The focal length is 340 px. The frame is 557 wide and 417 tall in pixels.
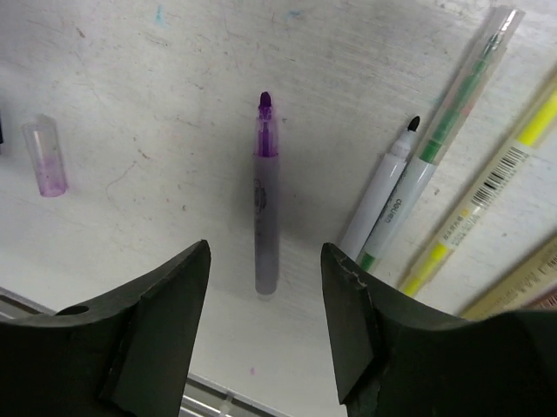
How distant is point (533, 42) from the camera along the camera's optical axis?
0.366 feet

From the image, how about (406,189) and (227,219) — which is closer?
(406,189)

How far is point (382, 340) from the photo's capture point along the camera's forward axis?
6.6cm

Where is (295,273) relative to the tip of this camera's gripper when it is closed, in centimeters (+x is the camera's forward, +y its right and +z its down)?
(3.2, 1.5, 1.5)

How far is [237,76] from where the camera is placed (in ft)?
0.460

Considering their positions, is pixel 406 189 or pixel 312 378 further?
pixel 312 378

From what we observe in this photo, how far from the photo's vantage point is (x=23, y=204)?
20.8cm

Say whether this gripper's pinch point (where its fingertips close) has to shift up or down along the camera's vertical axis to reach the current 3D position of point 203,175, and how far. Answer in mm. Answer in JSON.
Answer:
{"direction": "up", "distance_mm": 35}

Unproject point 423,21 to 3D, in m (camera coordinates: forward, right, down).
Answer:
(0.116, 0.050, -0.066)

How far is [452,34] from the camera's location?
116 millimetres

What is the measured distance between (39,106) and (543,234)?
0.242 m

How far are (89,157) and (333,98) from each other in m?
0.130

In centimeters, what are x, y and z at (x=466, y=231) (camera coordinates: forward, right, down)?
(13.9, 7.7, 0.7)

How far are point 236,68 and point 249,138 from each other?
29 millimetres

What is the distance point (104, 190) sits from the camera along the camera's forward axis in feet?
0.612

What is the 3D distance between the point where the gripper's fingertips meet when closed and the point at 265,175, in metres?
0.035

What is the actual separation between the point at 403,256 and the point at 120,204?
5.96 inches

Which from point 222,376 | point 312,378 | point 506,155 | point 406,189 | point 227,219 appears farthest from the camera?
point 222,376

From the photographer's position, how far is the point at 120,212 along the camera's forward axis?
19.1cm

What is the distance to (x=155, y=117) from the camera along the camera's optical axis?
0.519 ft

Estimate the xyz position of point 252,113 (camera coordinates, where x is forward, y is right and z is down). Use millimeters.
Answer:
(146, -11, -43)

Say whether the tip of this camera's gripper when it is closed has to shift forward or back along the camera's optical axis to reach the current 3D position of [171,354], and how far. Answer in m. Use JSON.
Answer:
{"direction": "back", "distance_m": 0.048}

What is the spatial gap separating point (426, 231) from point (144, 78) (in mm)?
143

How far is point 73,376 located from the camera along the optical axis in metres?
0.057

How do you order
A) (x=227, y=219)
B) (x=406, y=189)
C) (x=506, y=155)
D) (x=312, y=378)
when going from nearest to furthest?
(x=506, y=155)
(x=406, y=189)
(x=227, y=219)
(x=312, y=378)

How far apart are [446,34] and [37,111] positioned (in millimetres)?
190
